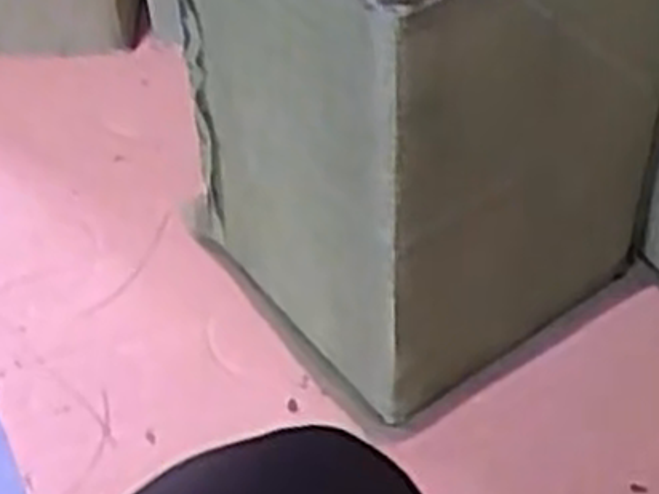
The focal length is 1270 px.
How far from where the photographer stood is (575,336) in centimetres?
103.7

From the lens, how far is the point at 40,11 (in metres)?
1.29

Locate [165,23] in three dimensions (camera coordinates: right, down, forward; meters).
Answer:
(-0.161, -0.223, 1.275)

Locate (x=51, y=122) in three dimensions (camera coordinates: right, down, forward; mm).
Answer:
(-266, -122, 1258)

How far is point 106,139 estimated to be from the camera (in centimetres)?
123.3

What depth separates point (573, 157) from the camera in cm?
101.5

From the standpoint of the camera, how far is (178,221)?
1.15m

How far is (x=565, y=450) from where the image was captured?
97.7 cm

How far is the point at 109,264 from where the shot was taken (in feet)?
3.73

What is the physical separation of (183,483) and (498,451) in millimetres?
546

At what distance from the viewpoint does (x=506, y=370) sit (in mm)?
1037

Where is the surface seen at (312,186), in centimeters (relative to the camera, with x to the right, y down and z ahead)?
(-1.1, -4.3, 90.6)

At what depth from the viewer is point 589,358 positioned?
1.03 meters
